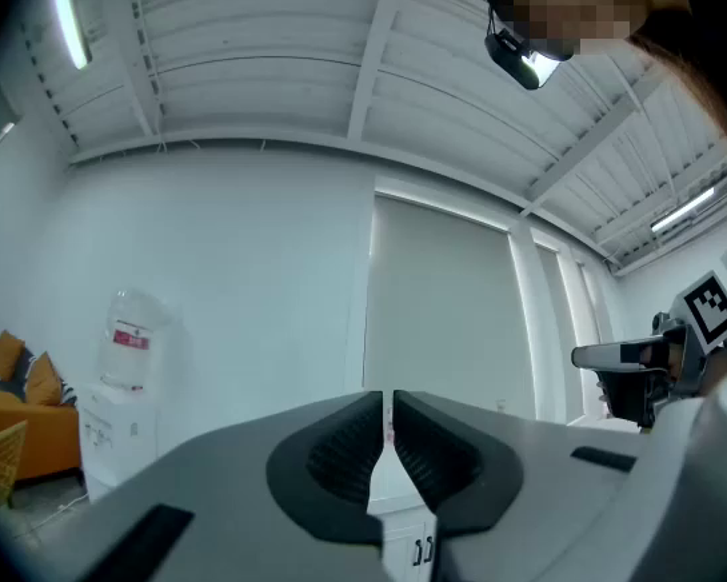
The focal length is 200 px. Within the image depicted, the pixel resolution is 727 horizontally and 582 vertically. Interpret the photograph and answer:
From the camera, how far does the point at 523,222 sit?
1.817 meters

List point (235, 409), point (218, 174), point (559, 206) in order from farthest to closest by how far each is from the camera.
point (559, 206) > point (218, 174) > point (235, 409)

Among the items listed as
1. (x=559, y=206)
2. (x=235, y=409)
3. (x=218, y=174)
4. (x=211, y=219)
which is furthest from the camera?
(x=559, y=206)

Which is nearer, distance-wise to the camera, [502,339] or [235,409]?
[235,409]

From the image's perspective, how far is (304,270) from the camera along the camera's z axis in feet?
3.897

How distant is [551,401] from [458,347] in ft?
3.570

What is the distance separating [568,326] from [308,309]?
2.902 m

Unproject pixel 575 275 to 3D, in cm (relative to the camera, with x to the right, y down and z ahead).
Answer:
(276.1, -22.0, 181.1)

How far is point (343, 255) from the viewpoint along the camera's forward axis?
126.4 cm

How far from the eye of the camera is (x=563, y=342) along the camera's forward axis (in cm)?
162.9

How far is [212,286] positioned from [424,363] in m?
1.431

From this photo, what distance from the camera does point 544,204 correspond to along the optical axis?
1751 mm

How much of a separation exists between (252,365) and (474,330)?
1.554 m

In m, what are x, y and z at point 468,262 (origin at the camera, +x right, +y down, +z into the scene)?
(0.962, -0.270, 1.687)

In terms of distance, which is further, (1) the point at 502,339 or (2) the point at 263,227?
(1) the point at 502,339

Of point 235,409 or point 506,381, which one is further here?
point 506,381

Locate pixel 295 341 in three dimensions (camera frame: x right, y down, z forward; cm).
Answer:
(-36.4, 26.4, 104.2)

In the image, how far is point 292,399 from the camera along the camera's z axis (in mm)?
935

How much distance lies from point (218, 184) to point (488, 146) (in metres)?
2.318

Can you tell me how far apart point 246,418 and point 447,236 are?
6.557 ft

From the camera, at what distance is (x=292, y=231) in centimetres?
126.5

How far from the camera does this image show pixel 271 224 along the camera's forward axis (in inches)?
49.53

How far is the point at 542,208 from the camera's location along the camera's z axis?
66.65 inches
